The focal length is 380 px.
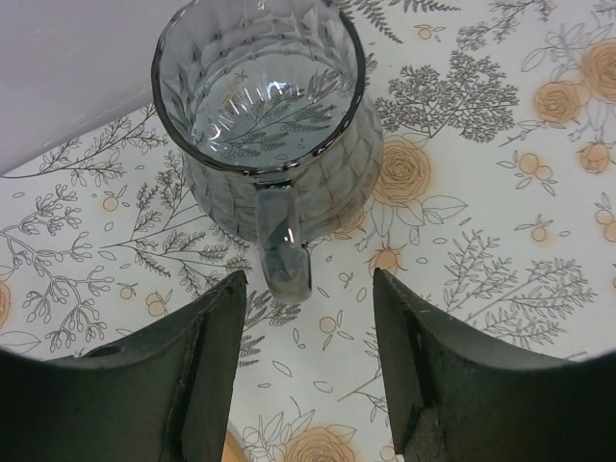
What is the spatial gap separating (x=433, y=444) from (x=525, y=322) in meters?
0.162

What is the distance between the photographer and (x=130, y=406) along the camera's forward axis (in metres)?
0.055

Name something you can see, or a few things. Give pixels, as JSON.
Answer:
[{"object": "smooth grey glass jar", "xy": [259, 115]}]

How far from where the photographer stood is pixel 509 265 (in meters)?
0.213

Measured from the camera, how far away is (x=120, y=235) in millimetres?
224

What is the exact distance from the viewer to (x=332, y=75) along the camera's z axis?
0.232 metres

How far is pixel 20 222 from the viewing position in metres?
0.227

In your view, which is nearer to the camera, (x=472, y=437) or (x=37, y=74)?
(x=472, y=437)

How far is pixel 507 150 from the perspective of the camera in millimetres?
222

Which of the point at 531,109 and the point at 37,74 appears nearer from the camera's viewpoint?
the point at 37,74

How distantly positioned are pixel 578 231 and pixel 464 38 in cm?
13.5

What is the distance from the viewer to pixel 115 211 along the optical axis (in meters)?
0.226

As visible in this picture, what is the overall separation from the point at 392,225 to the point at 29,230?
218 millimetres

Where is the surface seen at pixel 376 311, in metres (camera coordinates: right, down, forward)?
(0.024, 0.030, 0.141)

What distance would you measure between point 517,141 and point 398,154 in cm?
7.1

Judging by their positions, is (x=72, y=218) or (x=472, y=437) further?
(x=72, y=218)

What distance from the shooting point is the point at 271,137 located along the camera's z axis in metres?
0.228

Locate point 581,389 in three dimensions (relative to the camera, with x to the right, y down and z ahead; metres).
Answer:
(0.028, 0.017, 0.039)
